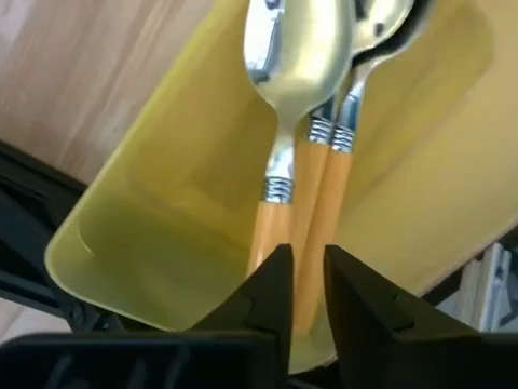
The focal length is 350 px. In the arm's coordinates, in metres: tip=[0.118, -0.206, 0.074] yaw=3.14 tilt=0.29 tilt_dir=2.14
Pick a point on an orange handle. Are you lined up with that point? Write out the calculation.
Orange handle: pixel (272, 219)
Where the gripper would land: (294, 214)
Error right in the picture: about -0.008 m
Error up in the picture: about 0.000 m
Picture right, in the arm's axes = (cos(yaw), sin(yaw)) = (cos(3.14), sin(3.14)) = (-1.000, 0.002)
Picture up, in the arm's axes = (-sin(yaw), cos(yaw)) = (-0.002, -1.000)
Move = error right * picture right + error up * picture up = -0.008 * (-1.000, 0.002) + 0.000 * (-0.002, -1.000) = (0.008, 0.000) m
Target = tip + move = (0.118, -0.206) + (0.008, 0.000) = (0.126, -0.206) m
Length of the move = sqrt(0.008^2 + 0.000^2) = 0.008 m
Lined up (within 0.02 m)? 0.008 < 0.02, so yes
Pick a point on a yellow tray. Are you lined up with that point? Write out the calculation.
Yellow tray: pixel (148, 250)
Where the gripper would land: (294, 214)
Error right in the picture: about -0.064 m
Error up in the picture: about -0.036 m
Picture right, in the arm's axes = (cos(yaw), sin(yaw)) = (cos(3.14), sin(3.14)) = (-1.000, 0.002)
Picture up, in the arm's axes = (-sin(yaw), cos(yaw)) = (-0.002, -1.000)
Move = error right * picture right + error up * picture up = -0.064 * (-1.000, 0.002) + (-0.036) * (-0.002, -1.000) = (0.064, 0.036) m
Target = tip + move = (0.118, -0.206) + (0.064, 0.036) = (0.182, -0.170) m
Length of the move = sqrt(0.064^2 + 0.036^2) = 0.073 m
Lined up (within 0.02 m)? 0.073 >= 0.02, so no
